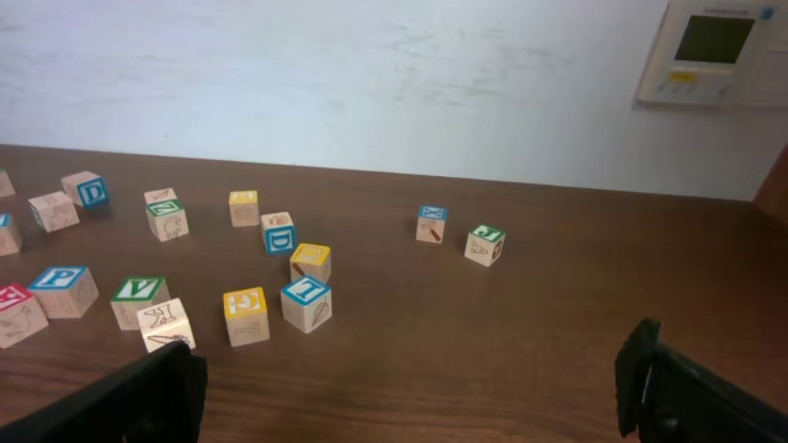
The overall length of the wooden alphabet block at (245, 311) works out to 0.04 meters.
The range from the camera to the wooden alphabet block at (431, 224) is 0.46 meters.
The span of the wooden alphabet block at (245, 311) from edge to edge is 0.03 meters.
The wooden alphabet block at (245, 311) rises 0.03 meters from the tabletop.
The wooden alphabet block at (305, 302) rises 0.03 meters from the tabletop.
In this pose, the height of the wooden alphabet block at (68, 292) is 0.03 meters.
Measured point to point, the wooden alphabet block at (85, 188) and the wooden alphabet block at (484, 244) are 0.47 meters apart.
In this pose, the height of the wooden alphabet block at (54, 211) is 0.03 meters.
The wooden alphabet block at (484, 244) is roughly 0.04 meters across.
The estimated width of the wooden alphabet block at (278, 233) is 0.03 meters.
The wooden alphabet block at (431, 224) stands 0.03 meters high.
